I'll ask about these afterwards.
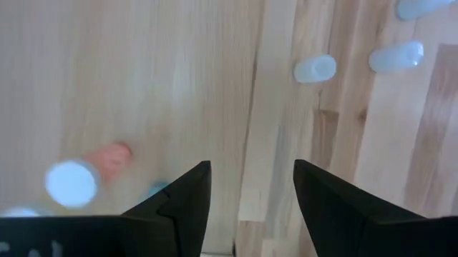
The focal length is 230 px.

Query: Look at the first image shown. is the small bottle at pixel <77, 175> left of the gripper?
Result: Yes.
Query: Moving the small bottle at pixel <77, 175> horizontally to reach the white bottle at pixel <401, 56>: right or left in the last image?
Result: right
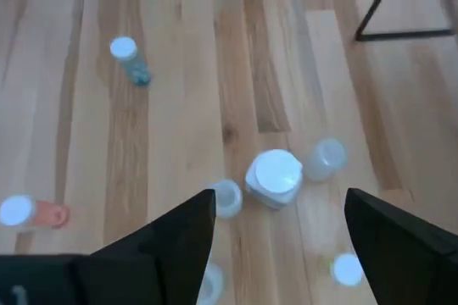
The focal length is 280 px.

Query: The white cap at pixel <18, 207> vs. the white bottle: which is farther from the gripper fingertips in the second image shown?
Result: white cap
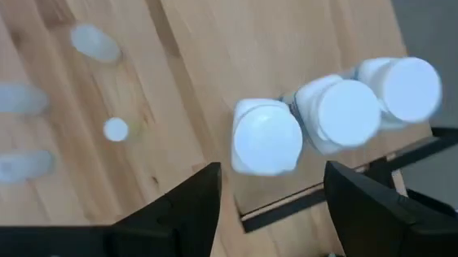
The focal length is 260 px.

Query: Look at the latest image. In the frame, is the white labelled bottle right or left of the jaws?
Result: left
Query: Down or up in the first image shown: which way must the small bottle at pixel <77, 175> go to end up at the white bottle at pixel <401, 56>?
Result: up
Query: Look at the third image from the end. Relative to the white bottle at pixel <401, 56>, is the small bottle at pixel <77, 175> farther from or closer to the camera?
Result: closer
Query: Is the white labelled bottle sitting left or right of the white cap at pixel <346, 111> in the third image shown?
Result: left
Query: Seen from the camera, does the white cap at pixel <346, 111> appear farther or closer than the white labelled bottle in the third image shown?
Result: closer
